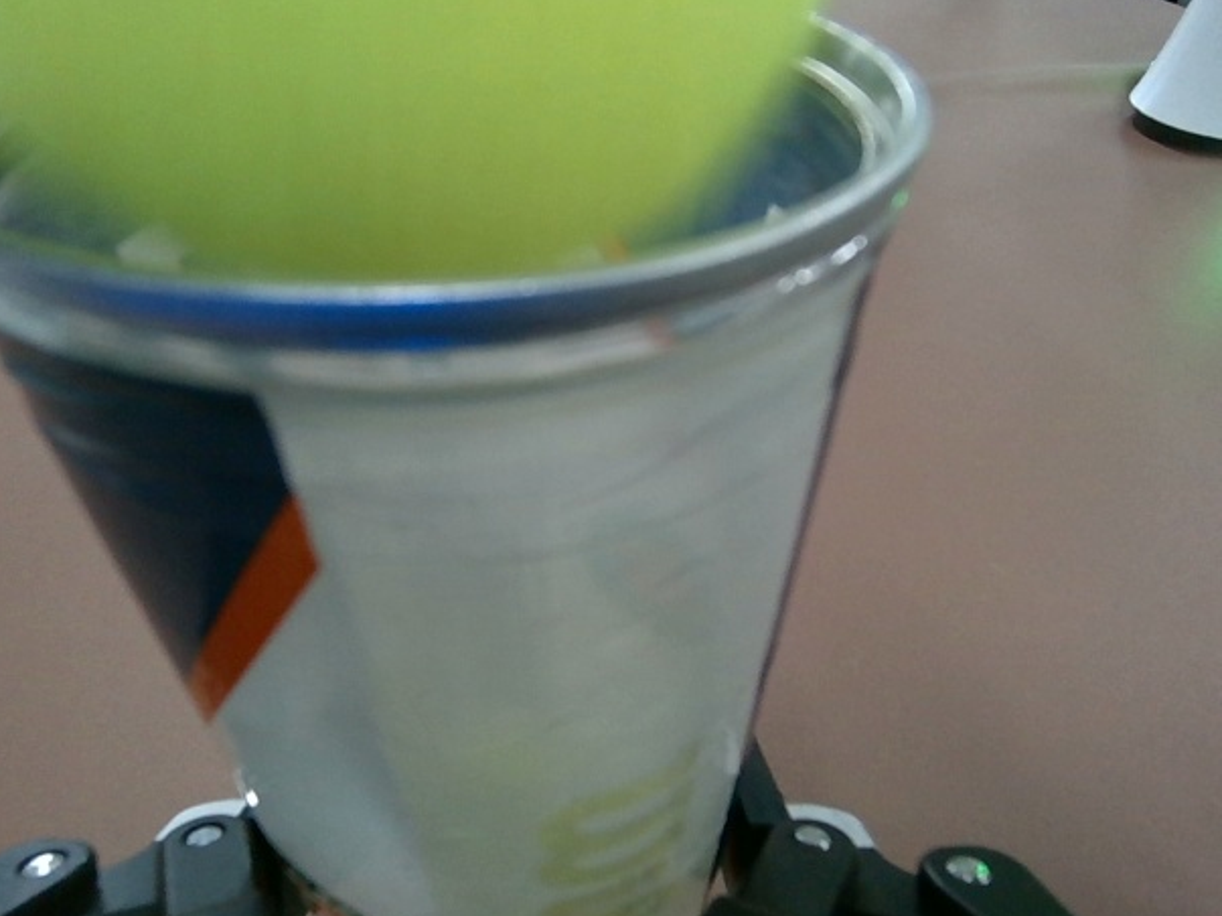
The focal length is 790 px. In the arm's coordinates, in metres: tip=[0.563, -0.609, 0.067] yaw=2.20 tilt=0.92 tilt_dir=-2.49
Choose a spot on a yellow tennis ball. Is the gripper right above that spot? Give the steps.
Yellow tennis ball: at (304, 130)
Spot straight below the gripper: (553, 900)
Offset right in the picture ≈ -0.019 m
Offset up in the picture ≈ 0.026 m
Picture right, in the arm's axes = (cos(yaw), sin(yaw)) = (cos(2.20), sin(2.20)) = (-0.589, 0.808)
Picture up, in the arm's axes = (-sin(yaw), cos(yaw)) = (-0.808, -0.589)
Move = offset right · picture right + offset up · picture up = -0.019 · (-0.589, 0.808) + 0.026 · (-0.808, -0.589) = (-0.010, -0.031) m
Goal = tip + move = (0.563, -0.609) + (-0.010, -0.031) = (0.553, -0.640) m
Distance to move = √((-0.010)² + (-0.031)²) = 0.033 m
Lined up (within 0.02 m)? 0.033 ≥ 0.02, so no
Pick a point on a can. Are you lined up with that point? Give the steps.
Can: at (454, 540)
Spot straight below the gripper: (553, 900)
Offset right in the picture ≈ 0.003 m
Offset up in the picture ≈ -0.028 m (measured parallel to the ground, though from here the point appears above the landing spot)
Picture right, in the arm's axes = (cos(yaw), sin(yaw)) = (cos(2.20), sin(2.20)) = (-0.589, 0.808)
Picture up, in the arm's axes = (-sin(yaw), cos(yaw)) = (-0.808, -0.589)
Move = offset right · picture right + offset up · picture up = 0.003 · (-0.589, 0.808) + (-0.028) · (-0.808, -0.589) = (0.021, 0.019) m
Goal = tip + move = (0.563, -0.609) + (0.021, 0.019) = (0.584, -0.590) m
Distance to move = √(0.021² + 0.019²) = 0.028 m
Lined up (within 0.02 m)? 0.028 ≥ 0.02, so no
